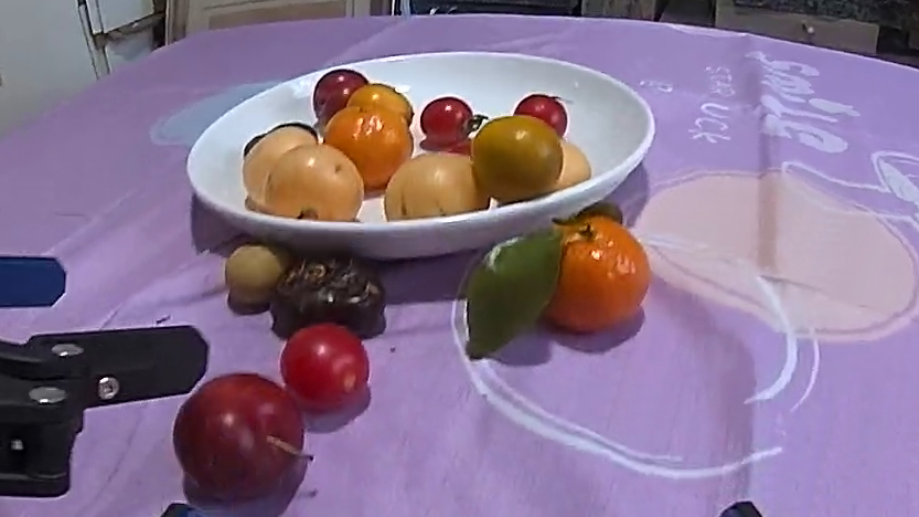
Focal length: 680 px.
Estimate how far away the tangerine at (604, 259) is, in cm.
25.4
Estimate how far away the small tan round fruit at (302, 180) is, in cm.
30.8
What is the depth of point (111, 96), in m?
0.624
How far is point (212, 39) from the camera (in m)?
0.780
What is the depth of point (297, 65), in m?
0.610
